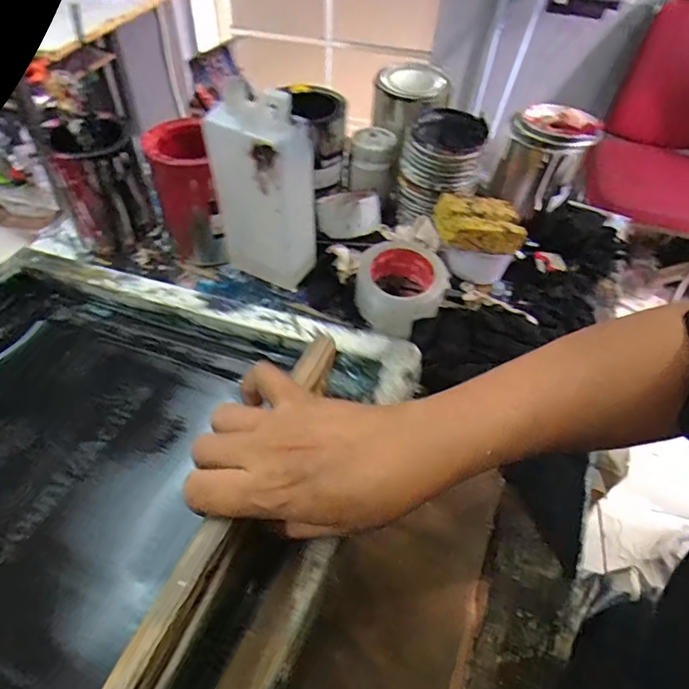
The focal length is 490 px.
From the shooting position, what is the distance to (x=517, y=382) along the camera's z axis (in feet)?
1.024

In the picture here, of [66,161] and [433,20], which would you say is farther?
[433,20]

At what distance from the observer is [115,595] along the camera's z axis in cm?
34.4

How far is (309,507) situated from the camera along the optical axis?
0.883ft

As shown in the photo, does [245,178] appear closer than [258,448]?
No

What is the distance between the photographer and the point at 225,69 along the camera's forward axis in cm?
63.9

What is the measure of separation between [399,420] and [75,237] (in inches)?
23.18

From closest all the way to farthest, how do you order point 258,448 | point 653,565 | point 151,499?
point 258,448 < point 151,499 < point 653,565

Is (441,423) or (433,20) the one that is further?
(433,20)

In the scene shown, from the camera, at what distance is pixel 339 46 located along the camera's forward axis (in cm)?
197.1

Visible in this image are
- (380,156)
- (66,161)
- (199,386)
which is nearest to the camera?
(199,386)

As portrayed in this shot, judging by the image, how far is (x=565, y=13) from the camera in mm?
1653

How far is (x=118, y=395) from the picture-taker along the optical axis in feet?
1.550

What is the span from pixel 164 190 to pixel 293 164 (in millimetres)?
170

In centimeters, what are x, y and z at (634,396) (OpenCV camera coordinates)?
(19.2, 3.4, 32.6)

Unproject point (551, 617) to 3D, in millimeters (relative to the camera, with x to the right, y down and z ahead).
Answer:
(171, 225, 405)

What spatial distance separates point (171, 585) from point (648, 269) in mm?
2121

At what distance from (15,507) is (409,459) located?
32.9cm

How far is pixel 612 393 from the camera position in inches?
12.15

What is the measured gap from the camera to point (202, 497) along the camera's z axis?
26.9 cm

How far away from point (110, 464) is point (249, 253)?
0.292 metres

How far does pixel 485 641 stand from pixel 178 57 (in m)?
2.222

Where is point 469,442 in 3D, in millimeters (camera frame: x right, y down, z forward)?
(72, 57, 284)
